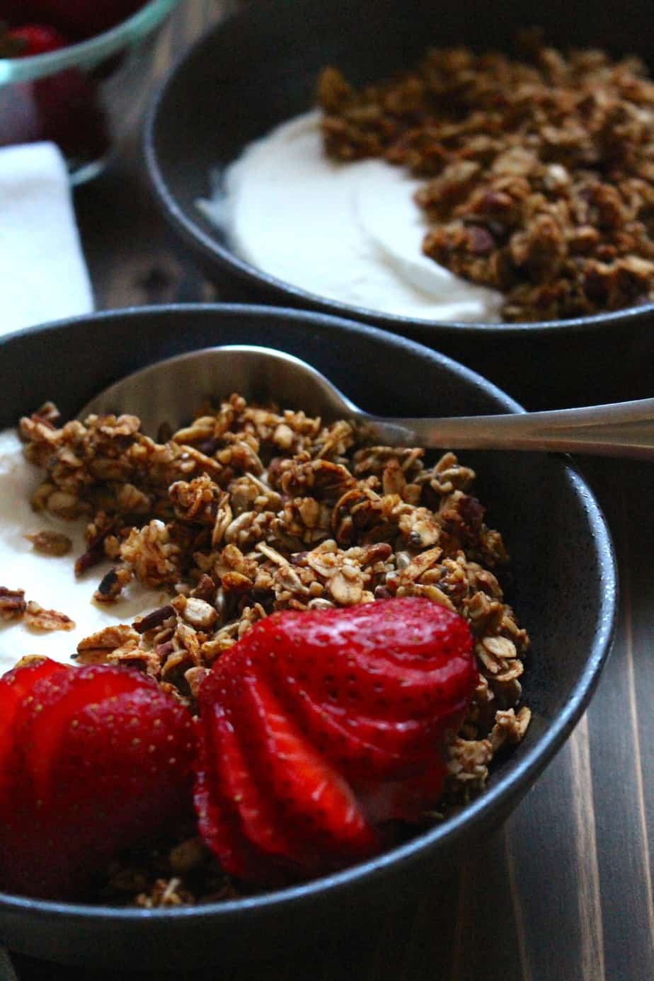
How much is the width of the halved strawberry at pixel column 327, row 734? I'd estimate 4.5 centimeters.
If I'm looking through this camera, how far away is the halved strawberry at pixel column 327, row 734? 23.4 centimeters from the camera.
